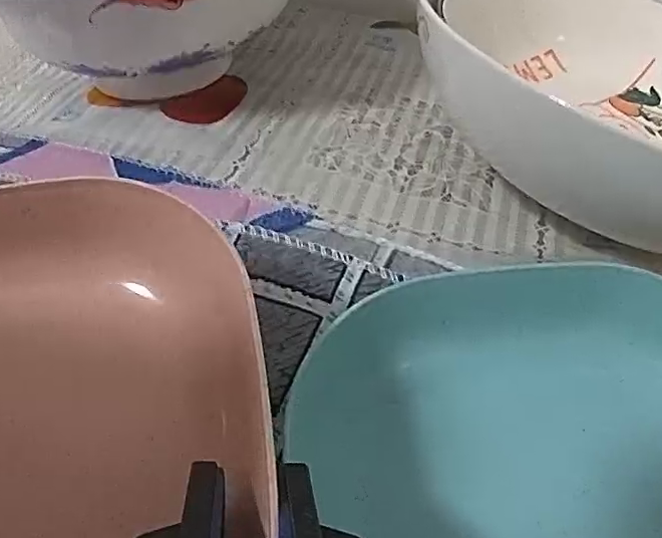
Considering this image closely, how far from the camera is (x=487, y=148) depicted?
8.50 inches

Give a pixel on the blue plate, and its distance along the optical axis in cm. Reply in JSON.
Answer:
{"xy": [564, 476], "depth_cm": 15.8}

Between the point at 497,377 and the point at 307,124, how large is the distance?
0.493ft

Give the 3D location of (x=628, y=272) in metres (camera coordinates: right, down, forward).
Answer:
(0.092, -0.001, 0.175)

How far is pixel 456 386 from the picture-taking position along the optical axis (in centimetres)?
17.2

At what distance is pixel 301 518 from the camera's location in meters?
0.093

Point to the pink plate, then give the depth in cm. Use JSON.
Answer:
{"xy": [22, 406], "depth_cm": 14.8}

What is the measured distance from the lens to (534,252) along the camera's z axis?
0.736ft

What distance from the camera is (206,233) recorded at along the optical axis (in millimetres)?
149

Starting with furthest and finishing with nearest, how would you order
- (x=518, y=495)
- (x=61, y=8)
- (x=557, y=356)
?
(x=61, y=8)
(x=557, y=356)
(x=518, y=495)

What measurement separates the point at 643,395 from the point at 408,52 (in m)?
0.229

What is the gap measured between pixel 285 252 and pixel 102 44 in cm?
12.1

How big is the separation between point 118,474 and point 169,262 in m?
0.056

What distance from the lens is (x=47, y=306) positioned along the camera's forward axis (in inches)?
6.48

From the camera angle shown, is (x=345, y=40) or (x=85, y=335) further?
(x=345, y=40)

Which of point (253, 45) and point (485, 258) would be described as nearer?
point (485, 258)

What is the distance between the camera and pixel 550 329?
7.00 inches

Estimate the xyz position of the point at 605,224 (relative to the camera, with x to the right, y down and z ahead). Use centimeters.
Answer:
(9.5, -1.7, 20.0)

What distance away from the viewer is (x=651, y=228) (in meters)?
0.190
